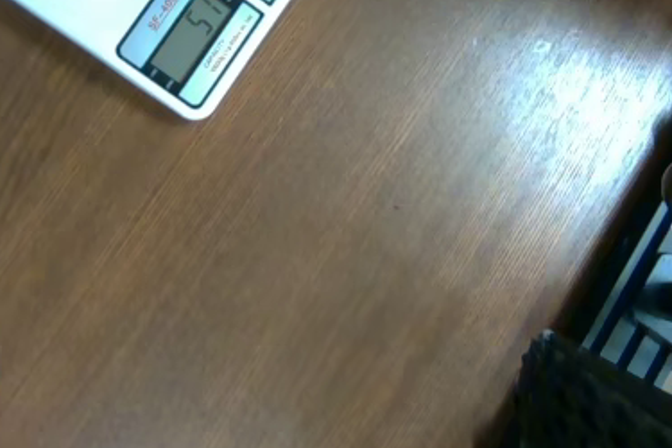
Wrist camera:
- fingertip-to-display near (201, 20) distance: 254 millimetres.
